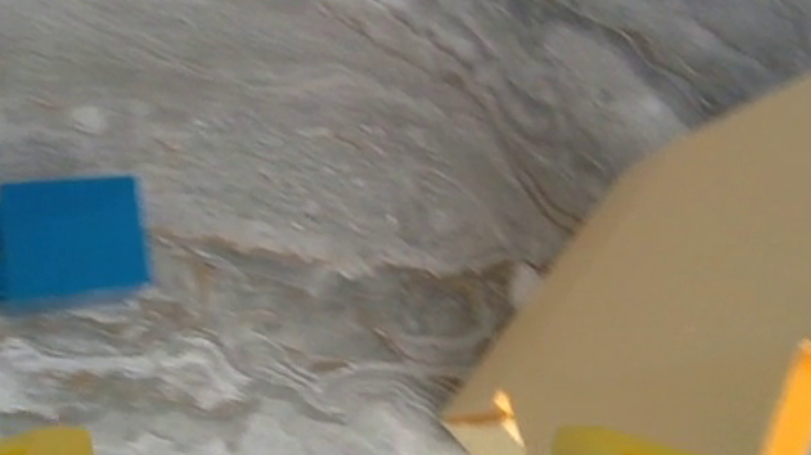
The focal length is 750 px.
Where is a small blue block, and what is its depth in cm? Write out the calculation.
Pixel: (63, 243)
Edge pixels: (56, 181), (70, 300)
Apparent size = √((70 - 56)² + (300 - 181)²) = 120 px
Physical size ≈ 3.3 cm
Depth = focal length · physical size / apparent size = 750 · 3.3 / 120 = 20.6 cm
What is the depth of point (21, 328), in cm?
22.0
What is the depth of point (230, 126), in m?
0.267
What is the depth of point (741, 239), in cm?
20.5
